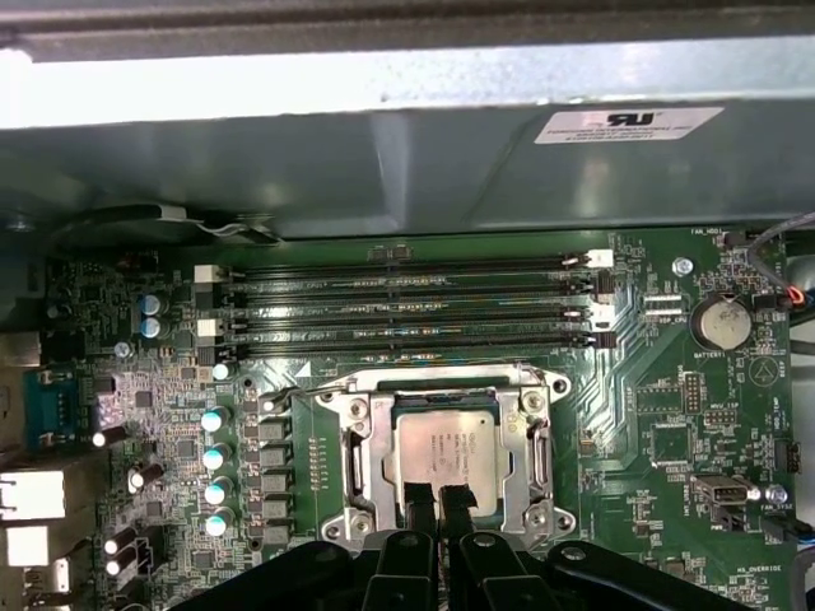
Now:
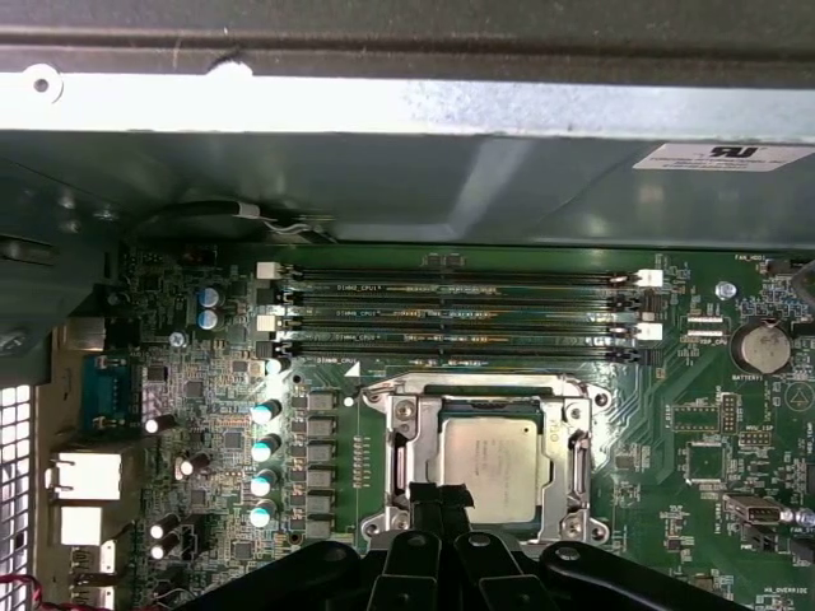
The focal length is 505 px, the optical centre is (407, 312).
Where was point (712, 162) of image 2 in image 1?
[615, 132]
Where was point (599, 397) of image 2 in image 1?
[557, 384]
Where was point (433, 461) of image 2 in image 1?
[389, 459]
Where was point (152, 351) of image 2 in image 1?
[98, 363]
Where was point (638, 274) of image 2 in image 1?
[588, 255]
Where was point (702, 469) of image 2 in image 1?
[667, 451]
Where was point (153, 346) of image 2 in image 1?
[99, 358]
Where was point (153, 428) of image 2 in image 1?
[100, 441]
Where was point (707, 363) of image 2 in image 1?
[667, 342]
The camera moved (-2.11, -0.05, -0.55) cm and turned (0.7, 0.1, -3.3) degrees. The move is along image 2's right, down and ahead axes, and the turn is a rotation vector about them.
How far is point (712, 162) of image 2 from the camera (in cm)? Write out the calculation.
Same point in image 1: (615, 132)
Lens distortion: small
Corrected for the turn = (615, 132) rotated by (-0.7, -0.1, 3.3) degrees = (623, 151)
Shift in x = 623 - 712 = -89 px
Pixels from centre = 623 - 407 = 216 px
Depth = (focal length * move right - pixels from centre * move ahead) / shift = (505 * (-2.11) - 216 * (-0.55)) / (-89) = (-1065.55 - (-118.8)) / (-89) = -946.75 / (-89) = 10.6 cm
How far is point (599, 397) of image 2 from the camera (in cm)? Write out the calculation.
Same point in image 1: (557, 384)
Lens distortion: small
Corrected for the turn = (557, 384) rotated by (-0.7, -0.1, 3.3) degrees = (552, 399)
Shift in x = 552 - 599 = -47 px
Pixels from centre = 552 - 407 = 145 px
Depth = (focal length * move right - pixels from centre * move ahead) / shift = (505 * (-2.11) - 145 * (-0.55)) / (-47) = (-1065.55 - (-79.75)) / (-47) = -985.8 / (-47) = 21.0 cm
